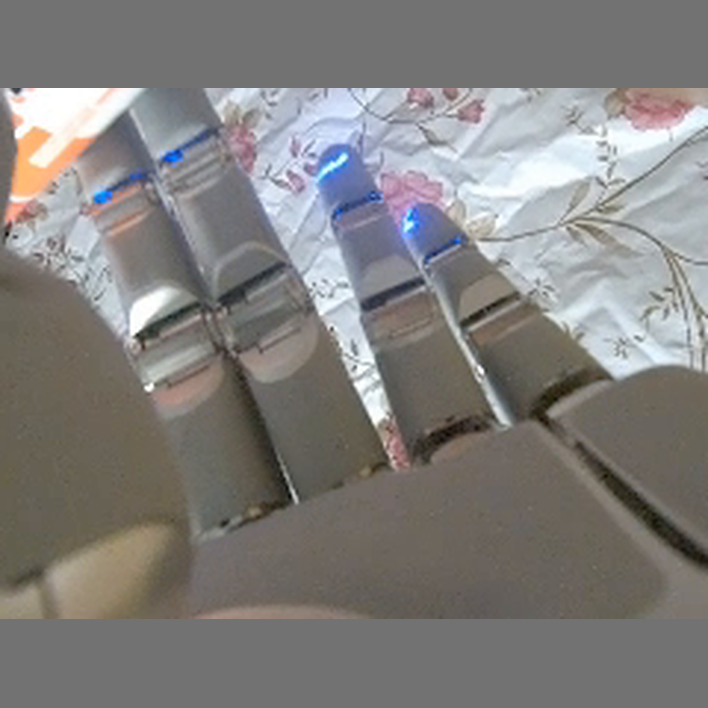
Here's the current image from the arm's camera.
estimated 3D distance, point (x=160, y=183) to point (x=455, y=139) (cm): 45.1
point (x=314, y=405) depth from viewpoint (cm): 11.0
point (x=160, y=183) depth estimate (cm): 12.9
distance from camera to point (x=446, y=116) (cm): 54.6
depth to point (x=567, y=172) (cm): 50.9
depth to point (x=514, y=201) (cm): 52.8
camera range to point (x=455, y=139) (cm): 54.3
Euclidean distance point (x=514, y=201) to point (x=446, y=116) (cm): 8.8
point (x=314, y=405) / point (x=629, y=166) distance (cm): 45.8
